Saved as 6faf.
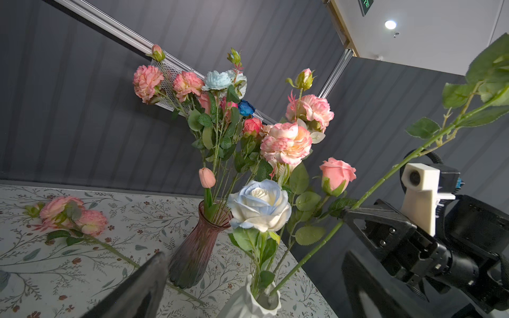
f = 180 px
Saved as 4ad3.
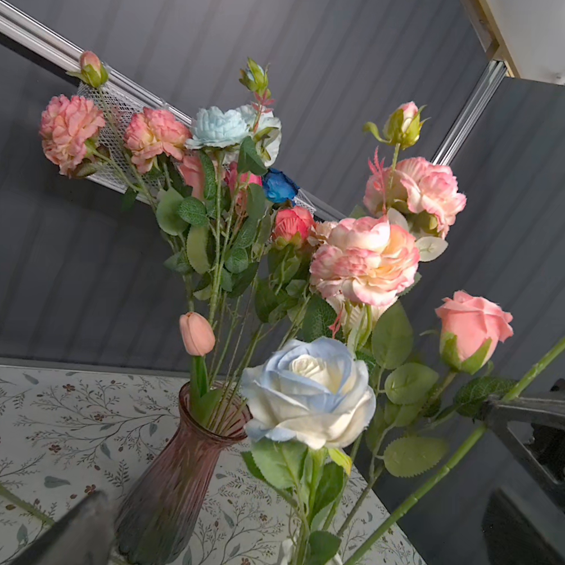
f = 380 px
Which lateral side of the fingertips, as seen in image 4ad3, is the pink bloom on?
Left

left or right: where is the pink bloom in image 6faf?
Left

